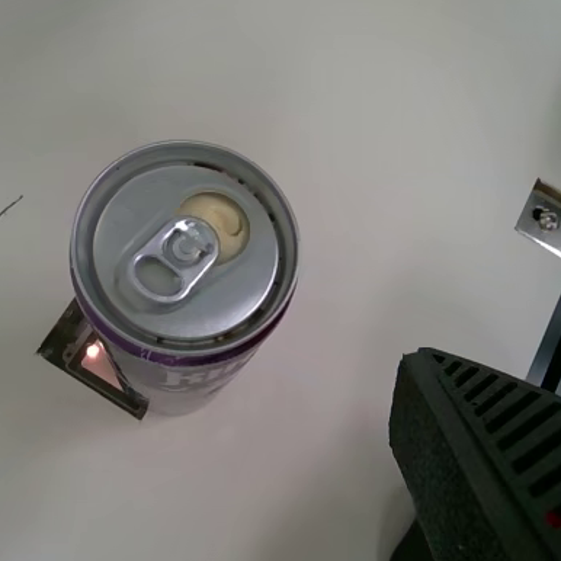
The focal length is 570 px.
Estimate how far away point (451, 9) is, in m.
0.35
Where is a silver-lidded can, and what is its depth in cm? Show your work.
Location: (183, 257)
Opposite edges: (117, 162), (252, 355)
Size in pixels = sqrt((252 - 117)**2 + (355 - 162)**2) = 236 px
Physical size ~ 5.8 cm
Distance = focal length * physical size / size in pixels = 570 * 5.8 / 236 = 14.0 cm
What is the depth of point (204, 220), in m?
0.14
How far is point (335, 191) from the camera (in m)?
0.31
